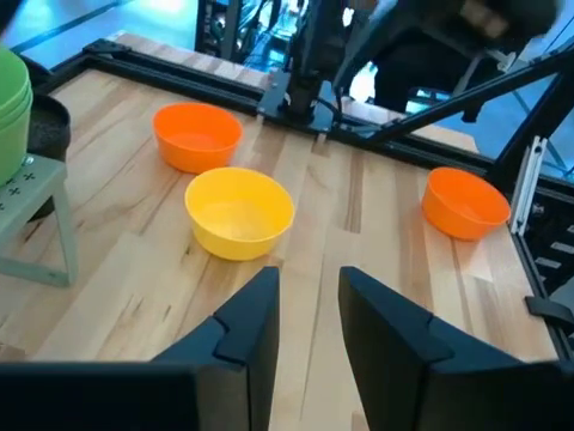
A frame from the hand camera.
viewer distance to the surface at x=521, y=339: 44 cm
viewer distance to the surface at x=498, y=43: 24 cm
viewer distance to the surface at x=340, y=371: 36 cm
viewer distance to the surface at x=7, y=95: 25 cm
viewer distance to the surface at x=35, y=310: 33 cm
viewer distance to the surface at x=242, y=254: 41 cm
